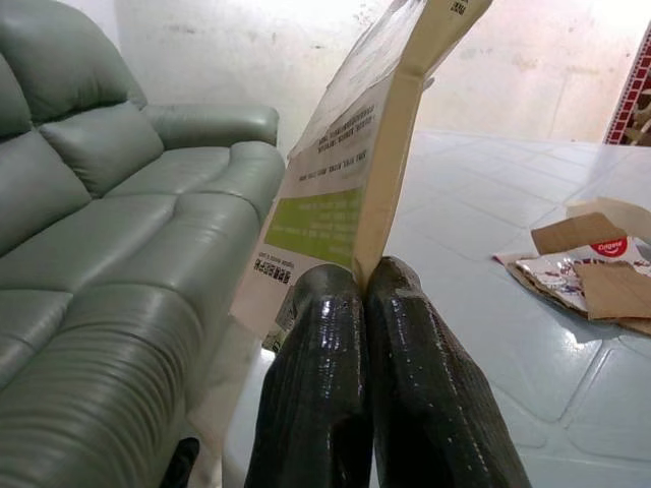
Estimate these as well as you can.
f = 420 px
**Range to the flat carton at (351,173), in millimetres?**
Approximately 109 millimetres.

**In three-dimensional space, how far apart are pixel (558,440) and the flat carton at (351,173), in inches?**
Approximately 7.3 inches.

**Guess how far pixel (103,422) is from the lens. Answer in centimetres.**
Approximately 57.2 centimetres.

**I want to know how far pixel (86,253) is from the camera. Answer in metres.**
Approximately 0.919 metres.

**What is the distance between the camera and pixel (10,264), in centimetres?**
Approximately 88.3 centimetres.

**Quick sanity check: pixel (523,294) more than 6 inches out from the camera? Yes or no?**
Yes.

